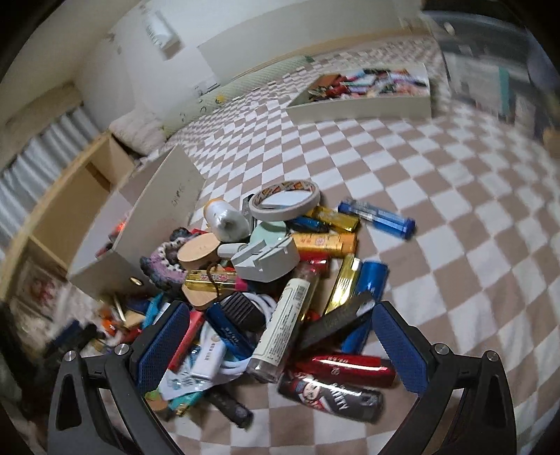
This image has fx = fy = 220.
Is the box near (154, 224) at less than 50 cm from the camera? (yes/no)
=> yes
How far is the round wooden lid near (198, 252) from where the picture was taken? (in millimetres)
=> 259 mm
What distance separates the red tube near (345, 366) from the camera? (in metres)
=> 0.128 m
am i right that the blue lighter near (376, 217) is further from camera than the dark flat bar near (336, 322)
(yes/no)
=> yes
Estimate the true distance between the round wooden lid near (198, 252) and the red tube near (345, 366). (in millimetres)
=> 211 mm
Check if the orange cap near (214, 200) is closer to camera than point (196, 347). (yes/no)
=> no
